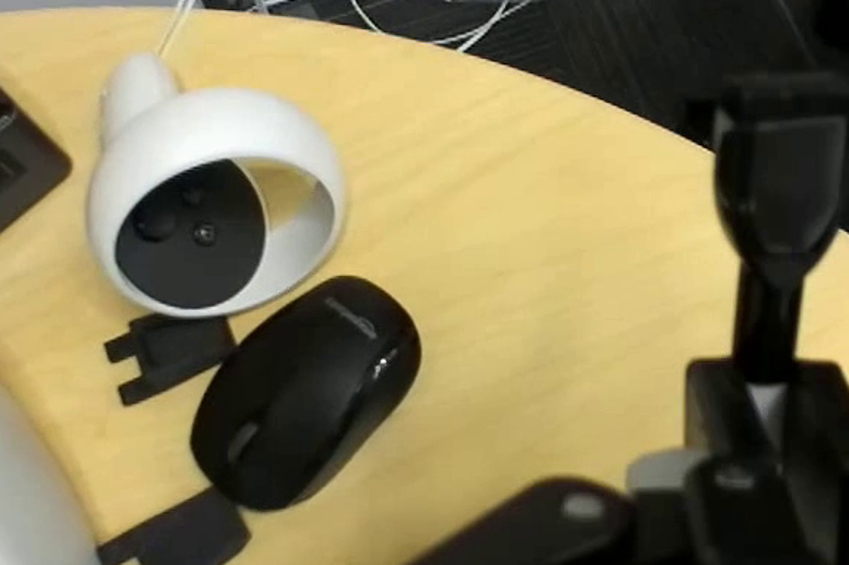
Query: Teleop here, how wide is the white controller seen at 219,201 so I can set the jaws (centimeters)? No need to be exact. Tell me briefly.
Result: The white controller seen at 219,201 measures 9 cm across.
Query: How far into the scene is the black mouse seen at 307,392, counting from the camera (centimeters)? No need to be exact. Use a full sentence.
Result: Seen from the camera, the black mouse seen at 307,392 lies at a depth of 39 cm.
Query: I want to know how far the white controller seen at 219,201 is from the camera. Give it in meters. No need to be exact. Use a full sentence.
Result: From the lens, the white controller seen at 219,201 is about 0.42 m away.
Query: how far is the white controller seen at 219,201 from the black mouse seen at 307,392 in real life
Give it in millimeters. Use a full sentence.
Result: The vector from the black mouse seen at 307,392 to the white controller seen at 219,201 has a length of 91 mm.
